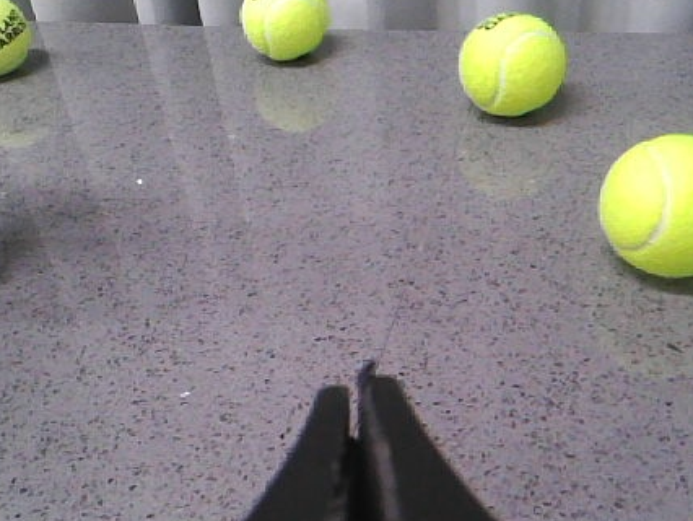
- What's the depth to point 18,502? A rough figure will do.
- Its depth is about 32 cm.
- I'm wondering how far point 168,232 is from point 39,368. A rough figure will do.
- That's roughly 11 cm.
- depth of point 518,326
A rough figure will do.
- 37 cm from the camera.
